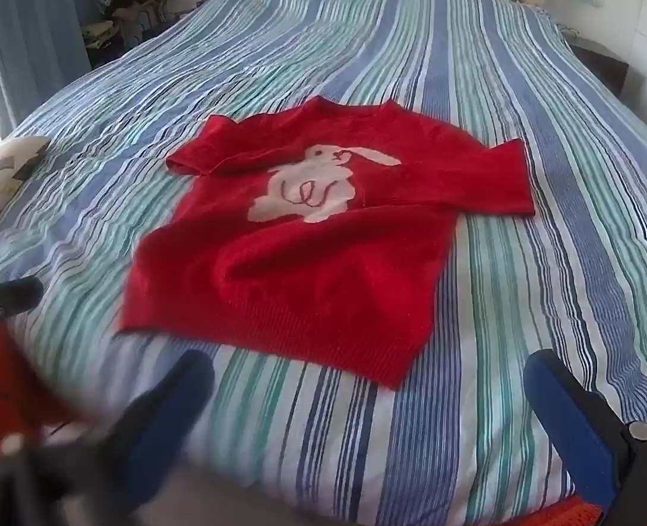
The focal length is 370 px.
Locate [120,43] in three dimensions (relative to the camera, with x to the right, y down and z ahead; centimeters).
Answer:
(-132.6, -133.6, 175.6)

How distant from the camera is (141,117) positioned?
27.29 inches

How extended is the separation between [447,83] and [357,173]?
409 mm

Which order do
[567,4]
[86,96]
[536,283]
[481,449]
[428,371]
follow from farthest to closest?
1. [567,4]
2. [86,96]
3. [536,283]
4. [428,371]
5. [481,449]

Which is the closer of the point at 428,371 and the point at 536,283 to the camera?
the point at 428,371

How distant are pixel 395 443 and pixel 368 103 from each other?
569 millimetres

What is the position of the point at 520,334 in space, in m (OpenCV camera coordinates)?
(0.181, 0.069, 0.305)

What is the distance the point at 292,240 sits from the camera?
0.381 meters

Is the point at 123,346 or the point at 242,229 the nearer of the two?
the point at 123,346

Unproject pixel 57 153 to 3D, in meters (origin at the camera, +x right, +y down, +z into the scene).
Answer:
(-0.599, -0.230, 0.637)

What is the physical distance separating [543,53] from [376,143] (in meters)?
0.932

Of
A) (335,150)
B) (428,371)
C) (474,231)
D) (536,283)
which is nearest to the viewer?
(428,371)

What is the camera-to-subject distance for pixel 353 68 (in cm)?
80.0

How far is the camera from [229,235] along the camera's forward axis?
1.337 ft

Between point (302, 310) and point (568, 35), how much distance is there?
6.523ft

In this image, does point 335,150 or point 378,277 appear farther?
point 335,150

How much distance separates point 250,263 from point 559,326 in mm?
316

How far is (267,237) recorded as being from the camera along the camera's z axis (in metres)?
0.392

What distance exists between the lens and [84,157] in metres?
0.613

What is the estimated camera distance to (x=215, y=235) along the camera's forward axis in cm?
40.5

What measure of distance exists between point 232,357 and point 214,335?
29 millimetres

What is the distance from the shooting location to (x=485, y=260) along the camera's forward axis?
366 millimetres

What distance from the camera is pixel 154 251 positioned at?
0.385 m
